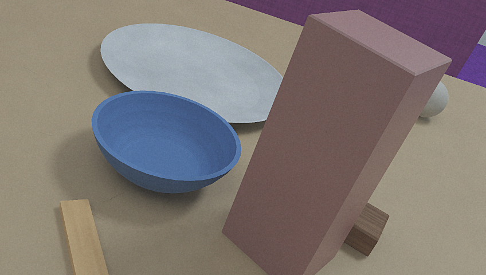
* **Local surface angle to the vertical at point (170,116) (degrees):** 34
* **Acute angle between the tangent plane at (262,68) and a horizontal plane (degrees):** 22
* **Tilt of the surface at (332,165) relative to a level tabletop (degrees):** 90
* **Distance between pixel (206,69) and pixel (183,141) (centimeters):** 12.3
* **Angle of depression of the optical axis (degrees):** 31
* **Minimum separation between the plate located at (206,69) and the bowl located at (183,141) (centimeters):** 1.3
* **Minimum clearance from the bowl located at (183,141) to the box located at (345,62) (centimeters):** 1.6
